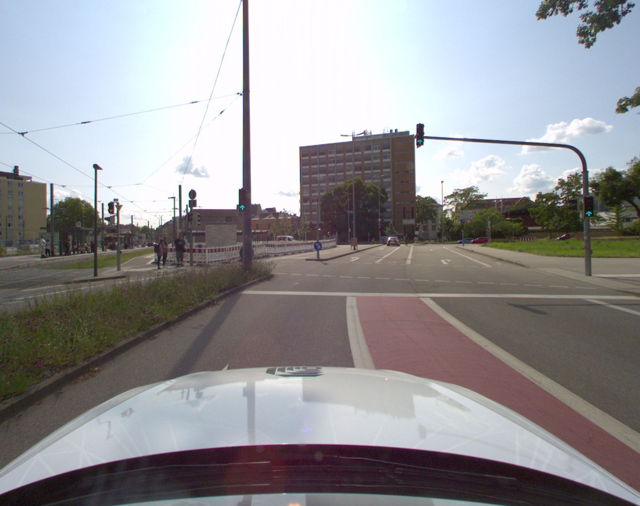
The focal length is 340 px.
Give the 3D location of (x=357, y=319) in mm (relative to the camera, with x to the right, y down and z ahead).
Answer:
(657, 1218, 6560)

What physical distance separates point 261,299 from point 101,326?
4.04 metres

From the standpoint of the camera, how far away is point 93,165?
43.1 ft

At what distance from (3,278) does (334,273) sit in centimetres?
1493

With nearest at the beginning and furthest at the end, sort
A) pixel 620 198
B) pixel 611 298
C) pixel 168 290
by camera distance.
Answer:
pixel 168 290
pixel 611 298
pixel 620 198

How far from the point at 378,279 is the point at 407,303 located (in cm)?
448

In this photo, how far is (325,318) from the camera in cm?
649

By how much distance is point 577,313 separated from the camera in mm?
7475

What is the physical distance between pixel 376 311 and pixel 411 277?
6.67m

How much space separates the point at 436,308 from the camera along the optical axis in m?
7.78

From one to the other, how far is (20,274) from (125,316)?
615 inches

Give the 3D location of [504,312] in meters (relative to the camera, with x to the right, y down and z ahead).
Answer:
(3.71, 1.19, 7.45)

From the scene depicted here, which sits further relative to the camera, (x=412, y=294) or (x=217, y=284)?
(x=412, y=294)

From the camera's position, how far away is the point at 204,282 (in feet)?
27.4

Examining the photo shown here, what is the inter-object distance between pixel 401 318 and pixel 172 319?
420 centimetres

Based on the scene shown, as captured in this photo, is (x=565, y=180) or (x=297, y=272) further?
(x=565, y=180)

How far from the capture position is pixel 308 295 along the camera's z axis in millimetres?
8971

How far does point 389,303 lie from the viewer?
26.9 ft

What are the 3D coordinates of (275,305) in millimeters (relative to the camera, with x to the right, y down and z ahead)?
(-1047, 1158, 7700)

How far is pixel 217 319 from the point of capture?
631 cm

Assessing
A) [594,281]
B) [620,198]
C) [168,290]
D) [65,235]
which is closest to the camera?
[168,290]

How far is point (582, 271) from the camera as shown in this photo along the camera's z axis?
625 inches
